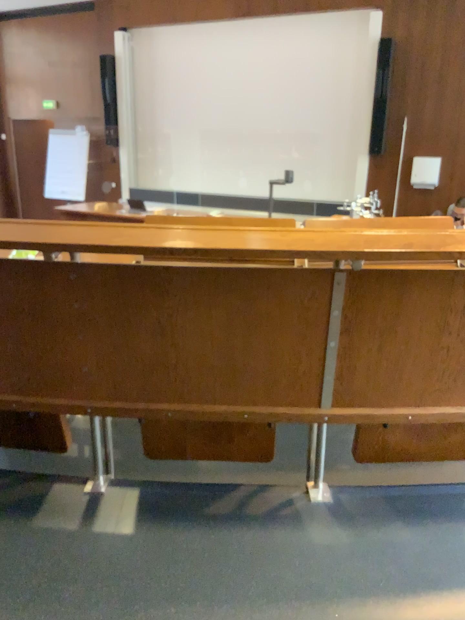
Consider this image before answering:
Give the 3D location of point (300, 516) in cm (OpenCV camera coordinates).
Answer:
(19, 58, 142)

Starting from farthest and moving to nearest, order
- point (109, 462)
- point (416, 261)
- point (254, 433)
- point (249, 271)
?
point (109, 462)
point (254, 433)
point (249, 271)
point (416, 261)

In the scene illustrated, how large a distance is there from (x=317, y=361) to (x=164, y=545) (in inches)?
23.8

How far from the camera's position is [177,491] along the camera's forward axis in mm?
1508

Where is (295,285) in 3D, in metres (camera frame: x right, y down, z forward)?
(0.16, -0.04, 1.29)

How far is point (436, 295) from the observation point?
1312 millimetres

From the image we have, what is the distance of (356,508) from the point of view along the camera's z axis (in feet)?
4.76

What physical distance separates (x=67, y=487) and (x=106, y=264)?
0.69 metres

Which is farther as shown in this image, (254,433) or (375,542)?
(254,433)

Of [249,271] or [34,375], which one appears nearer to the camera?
[249,271]

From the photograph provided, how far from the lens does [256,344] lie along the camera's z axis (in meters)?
1.36

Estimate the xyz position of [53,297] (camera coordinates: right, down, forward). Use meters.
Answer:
(-0.46, -0.01, 1.34)

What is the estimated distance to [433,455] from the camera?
5.74ft

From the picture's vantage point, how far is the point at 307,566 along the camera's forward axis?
1.26 meters

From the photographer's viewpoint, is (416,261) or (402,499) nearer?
(416,261)

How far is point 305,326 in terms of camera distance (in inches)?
52.5

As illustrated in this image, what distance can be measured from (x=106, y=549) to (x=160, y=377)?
1.45 feet

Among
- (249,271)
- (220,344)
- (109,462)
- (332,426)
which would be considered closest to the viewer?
(249,271)

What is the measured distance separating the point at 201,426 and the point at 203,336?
0.37 metres

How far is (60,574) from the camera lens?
1222 millimetres

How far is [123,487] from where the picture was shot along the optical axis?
1520 millimetres

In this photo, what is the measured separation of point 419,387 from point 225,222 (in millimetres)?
699

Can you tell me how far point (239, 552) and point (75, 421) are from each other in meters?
1.06
